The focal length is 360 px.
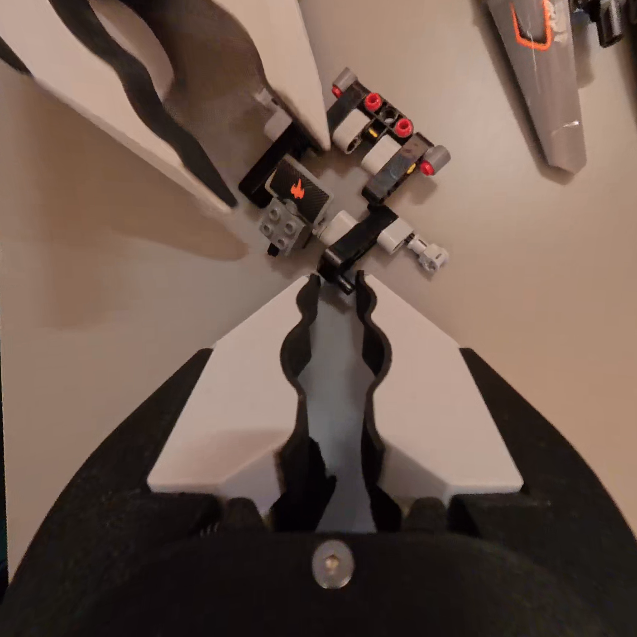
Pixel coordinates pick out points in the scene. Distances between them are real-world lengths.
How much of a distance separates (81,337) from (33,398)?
4.2cm

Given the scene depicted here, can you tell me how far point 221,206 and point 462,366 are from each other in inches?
3.86

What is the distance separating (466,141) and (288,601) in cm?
15.8

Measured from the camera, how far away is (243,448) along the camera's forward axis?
0.231 ft

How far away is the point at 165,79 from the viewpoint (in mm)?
143

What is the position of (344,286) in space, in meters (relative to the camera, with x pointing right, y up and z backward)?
(0.011, 0.013, -0.146)

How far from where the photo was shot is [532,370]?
14.0 centimetres

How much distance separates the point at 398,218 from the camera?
0.468ft

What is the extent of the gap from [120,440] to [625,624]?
0.08 meters

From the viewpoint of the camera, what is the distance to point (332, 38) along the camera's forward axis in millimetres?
154

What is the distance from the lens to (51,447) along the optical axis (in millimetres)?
193

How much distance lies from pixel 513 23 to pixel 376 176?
73mm

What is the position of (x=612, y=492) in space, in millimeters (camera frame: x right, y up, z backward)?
(113, -66, -135)

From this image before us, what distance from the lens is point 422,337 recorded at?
0.10 meters

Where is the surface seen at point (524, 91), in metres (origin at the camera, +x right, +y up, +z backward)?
(0.078, 0.085, -0.131)

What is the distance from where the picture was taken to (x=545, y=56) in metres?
0.12

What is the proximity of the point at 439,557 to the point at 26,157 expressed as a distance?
0.803ft

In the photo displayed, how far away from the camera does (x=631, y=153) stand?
0.13 m
